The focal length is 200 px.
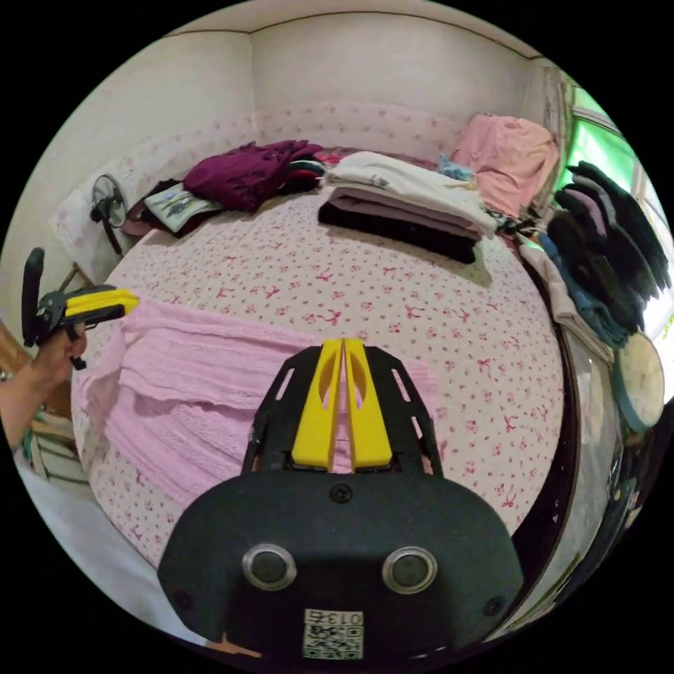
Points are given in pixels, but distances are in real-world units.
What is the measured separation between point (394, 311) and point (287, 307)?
174mm

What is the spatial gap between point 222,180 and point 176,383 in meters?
0.581

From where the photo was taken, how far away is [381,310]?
1.020 ft

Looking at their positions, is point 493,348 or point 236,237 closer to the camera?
point 493,348

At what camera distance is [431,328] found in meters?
0.295

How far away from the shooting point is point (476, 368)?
0.860 feet

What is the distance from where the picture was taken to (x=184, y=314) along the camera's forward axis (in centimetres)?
29.3

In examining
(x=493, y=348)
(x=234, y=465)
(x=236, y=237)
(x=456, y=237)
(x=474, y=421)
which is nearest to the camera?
(x=234, y=465)

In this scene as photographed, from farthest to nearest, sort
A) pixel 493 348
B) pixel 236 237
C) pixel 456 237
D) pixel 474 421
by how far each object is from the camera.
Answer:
pixel 236 237, pixel 456 237, pixel 493 348, pixel 474 421

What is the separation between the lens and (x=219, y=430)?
194 mm

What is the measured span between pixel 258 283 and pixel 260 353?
0.151 meters

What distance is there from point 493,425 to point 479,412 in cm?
3.2

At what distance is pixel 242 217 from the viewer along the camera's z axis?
48.2cm

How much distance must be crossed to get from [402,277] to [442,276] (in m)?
0.094

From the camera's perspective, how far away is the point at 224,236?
0.431 m

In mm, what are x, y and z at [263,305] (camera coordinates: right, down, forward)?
(-126, -62, 312)

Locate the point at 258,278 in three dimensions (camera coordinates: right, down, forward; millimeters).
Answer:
(-153, -123, 346)

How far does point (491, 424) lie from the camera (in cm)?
21.8

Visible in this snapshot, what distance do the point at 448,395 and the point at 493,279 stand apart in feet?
1.124

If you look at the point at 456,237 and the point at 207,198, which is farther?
the point at 207,198

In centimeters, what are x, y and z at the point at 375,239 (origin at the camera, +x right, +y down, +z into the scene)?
(8.6, -23.8, 41.4)

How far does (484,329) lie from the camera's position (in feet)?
0.980

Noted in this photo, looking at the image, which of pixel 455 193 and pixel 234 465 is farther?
pixel 455 193
